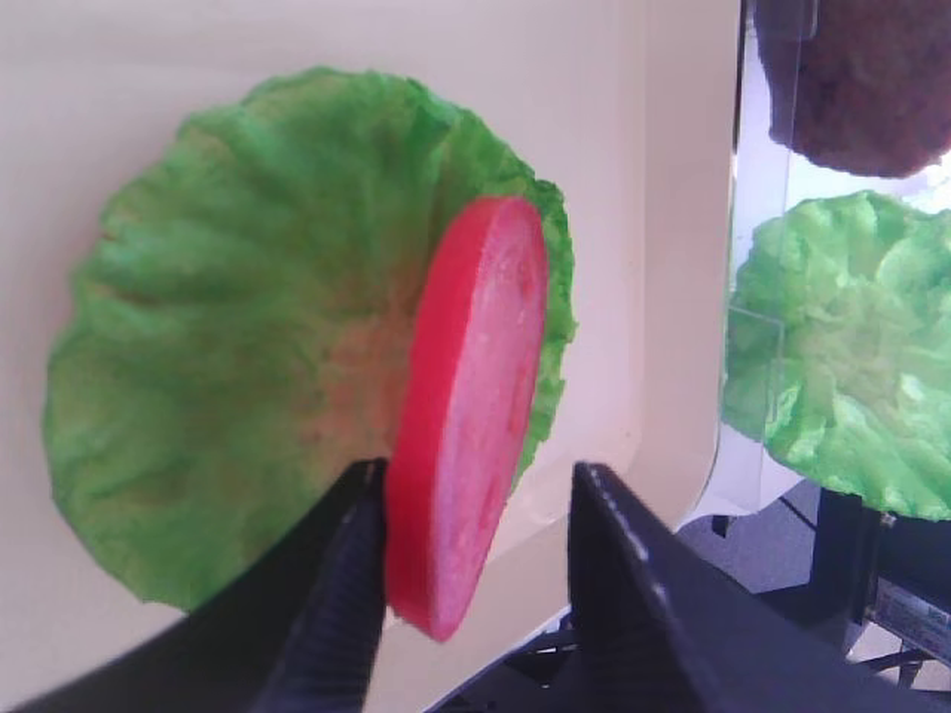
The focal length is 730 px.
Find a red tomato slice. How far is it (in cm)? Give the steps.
Pixel: (467, 444)
Endpoints: (421, 630), (506, 196)
Apparent size = √((506 − 421)² + (630 − 196)²) = 442 px
Real size ≈ 6.7 cm
Depth = focal length × real size ÷ apparent size = 730 × 6.7 ÷ 442 = 11.1 cm
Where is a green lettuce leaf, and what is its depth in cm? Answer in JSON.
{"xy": [223, 386], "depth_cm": 13.8}
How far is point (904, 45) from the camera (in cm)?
16.5
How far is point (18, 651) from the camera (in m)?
0.15
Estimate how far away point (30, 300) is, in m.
0.13
